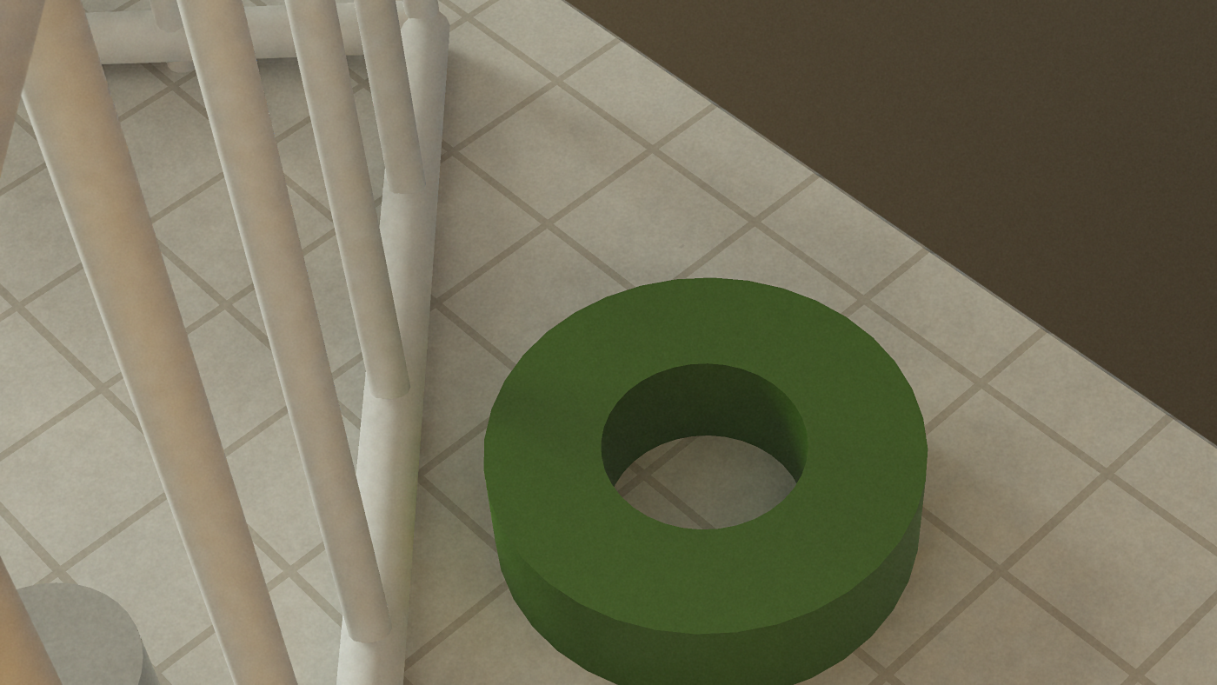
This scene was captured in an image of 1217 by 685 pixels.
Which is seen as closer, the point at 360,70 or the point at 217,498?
the point at 217,498

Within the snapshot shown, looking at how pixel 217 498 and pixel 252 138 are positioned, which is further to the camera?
pixel 252 138

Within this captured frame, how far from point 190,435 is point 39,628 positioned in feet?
0.328

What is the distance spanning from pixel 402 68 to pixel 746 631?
0.114 metres

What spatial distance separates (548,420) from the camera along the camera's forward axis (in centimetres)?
33.0

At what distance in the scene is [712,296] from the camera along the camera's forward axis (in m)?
0.345

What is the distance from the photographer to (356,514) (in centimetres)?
29.1

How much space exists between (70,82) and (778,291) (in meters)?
0.194

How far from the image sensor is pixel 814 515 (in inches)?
12.45

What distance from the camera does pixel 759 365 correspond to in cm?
33.5

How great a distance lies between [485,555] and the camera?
338 millimetres

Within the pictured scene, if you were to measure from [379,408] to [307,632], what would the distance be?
38 millimetres

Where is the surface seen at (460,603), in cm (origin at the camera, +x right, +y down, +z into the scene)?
(-2.3, 4.1, 33.2)

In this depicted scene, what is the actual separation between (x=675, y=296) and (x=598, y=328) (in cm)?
1.4

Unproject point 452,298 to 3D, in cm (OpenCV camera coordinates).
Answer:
(-2.8, -0.8, 37.3)

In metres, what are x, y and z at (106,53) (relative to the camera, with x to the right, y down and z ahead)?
(-0.097, -0.056, 0.408)

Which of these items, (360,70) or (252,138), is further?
(360,70)

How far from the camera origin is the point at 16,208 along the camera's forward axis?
1.287 ft

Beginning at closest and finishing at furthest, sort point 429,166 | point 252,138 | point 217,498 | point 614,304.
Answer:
point 217,498
point 252,138
point 614,304
point 429,166

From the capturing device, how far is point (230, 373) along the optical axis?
364 millimetres

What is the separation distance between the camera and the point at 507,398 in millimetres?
333

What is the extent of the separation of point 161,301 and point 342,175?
4.70 inches

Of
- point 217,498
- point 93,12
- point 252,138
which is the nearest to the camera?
point 217,498
